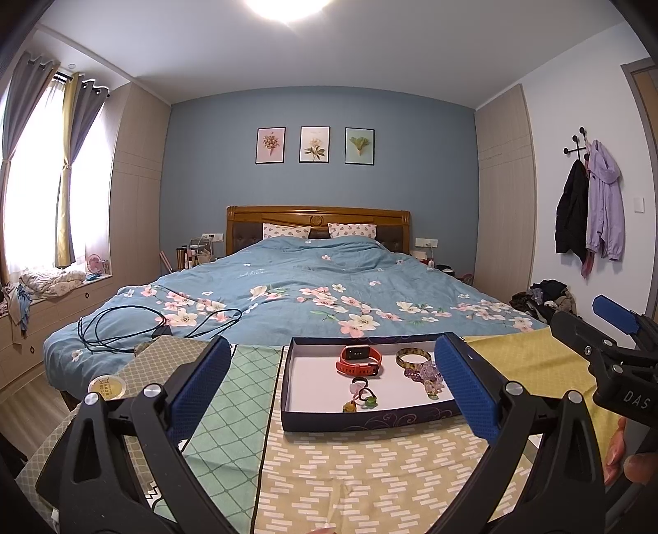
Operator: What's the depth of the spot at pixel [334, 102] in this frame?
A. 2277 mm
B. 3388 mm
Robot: A
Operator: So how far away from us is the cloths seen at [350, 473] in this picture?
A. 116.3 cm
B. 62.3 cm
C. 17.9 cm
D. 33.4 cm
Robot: C
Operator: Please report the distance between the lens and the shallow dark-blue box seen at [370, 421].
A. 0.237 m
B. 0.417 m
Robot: A
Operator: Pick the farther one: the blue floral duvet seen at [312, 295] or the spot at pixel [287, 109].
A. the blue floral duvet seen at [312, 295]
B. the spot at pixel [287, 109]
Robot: B
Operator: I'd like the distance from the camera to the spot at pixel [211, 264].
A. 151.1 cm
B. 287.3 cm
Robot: A
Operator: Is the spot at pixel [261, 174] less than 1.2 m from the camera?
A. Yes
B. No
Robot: B
